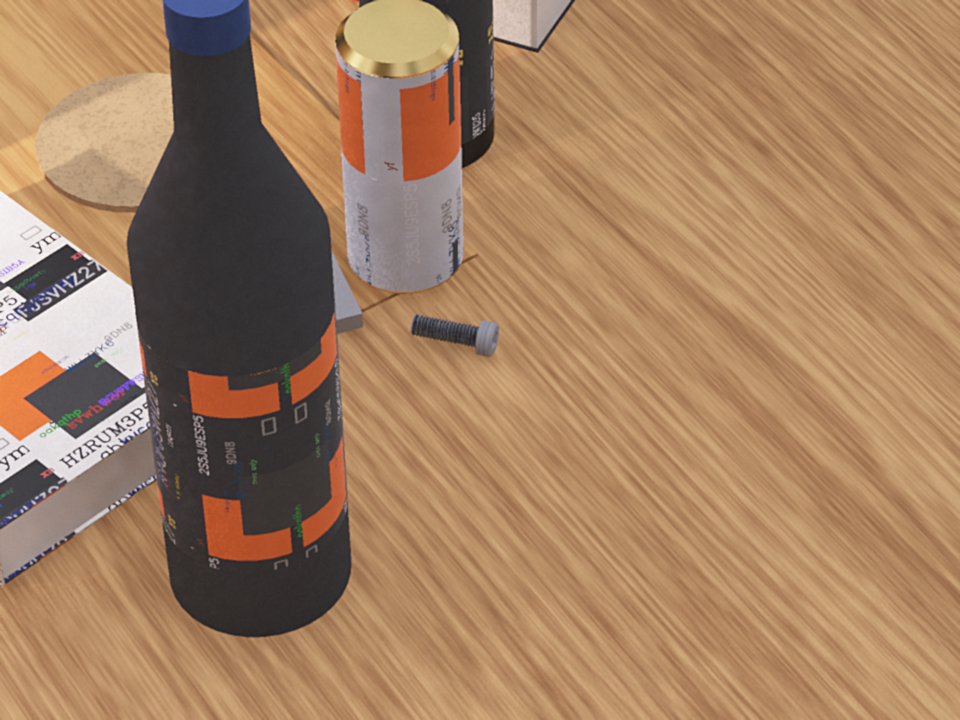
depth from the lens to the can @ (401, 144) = 1.30 m.
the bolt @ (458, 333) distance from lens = 1.34 m.
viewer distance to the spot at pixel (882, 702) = 1.20 m.
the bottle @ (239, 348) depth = 1.12 m.
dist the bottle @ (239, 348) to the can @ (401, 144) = 0.22 m.
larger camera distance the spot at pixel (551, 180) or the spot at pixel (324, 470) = The spot at pixel (551, 180).
